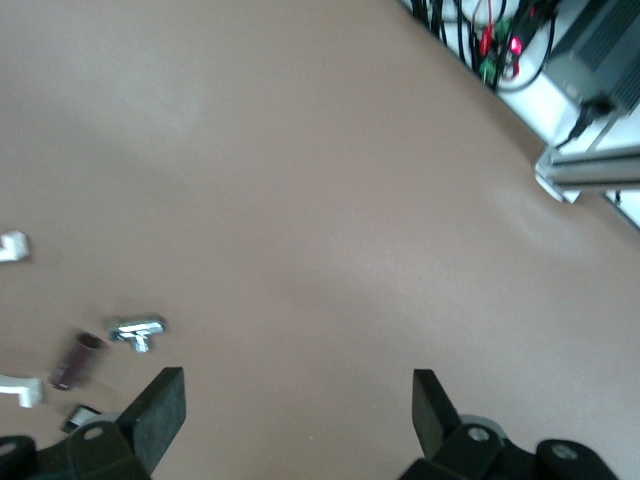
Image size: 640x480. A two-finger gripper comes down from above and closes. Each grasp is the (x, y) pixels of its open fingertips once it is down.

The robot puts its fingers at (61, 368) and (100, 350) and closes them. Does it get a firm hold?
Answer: No

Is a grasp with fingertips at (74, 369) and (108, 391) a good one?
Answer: No

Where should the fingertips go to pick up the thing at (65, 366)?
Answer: [[60, 351], [100, 367]]

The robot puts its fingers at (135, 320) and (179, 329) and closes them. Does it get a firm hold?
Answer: No

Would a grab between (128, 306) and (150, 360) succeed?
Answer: Yes

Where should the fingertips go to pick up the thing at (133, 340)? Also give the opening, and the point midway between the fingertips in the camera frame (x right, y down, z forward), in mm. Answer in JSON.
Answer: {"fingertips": [[136, 311], [144, 356]], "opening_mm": 57, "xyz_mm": [-221, 108, 467]}

